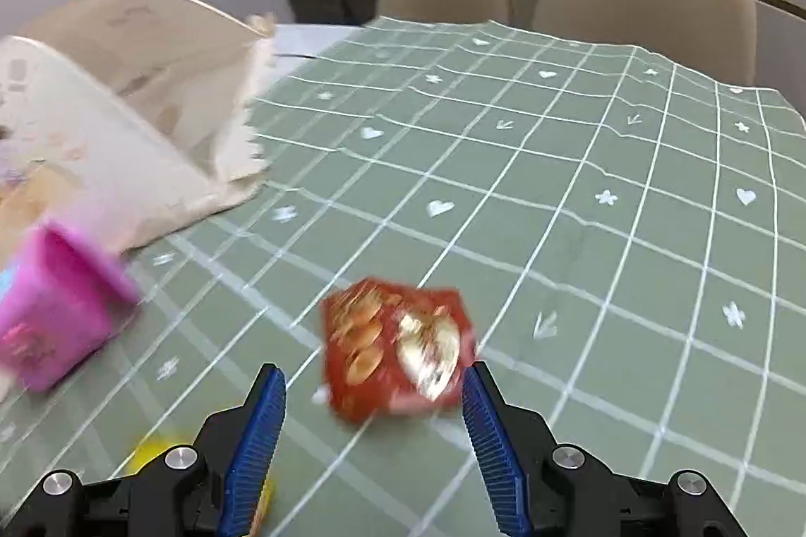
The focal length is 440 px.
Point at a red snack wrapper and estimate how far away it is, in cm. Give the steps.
Pixel: (396, 349)
Edges: (323, 358), (474, 331)
Apparent span = sqrt((474 - 323)^2 + (358 - 331)^2) = 153 px
Actual span ≈ 7.0 cm
Depth = focal length * actual span / apparent span = 440 * 7.0 / 153 = 20.1 cm
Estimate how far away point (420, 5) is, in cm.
91.2
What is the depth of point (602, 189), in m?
0.243
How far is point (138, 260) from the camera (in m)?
0.312
